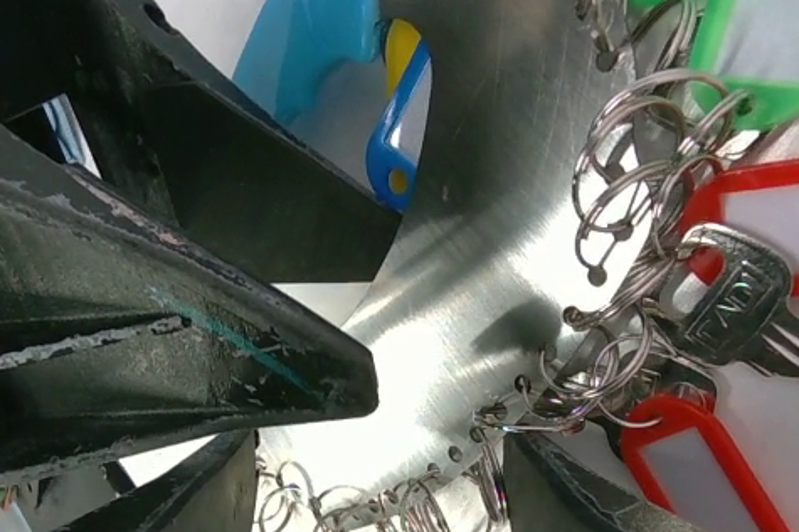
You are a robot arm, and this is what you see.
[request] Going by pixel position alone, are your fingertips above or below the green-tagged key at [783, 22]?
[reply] below
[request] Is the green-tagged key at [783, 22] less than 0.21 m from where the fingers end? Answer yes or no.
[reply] yes
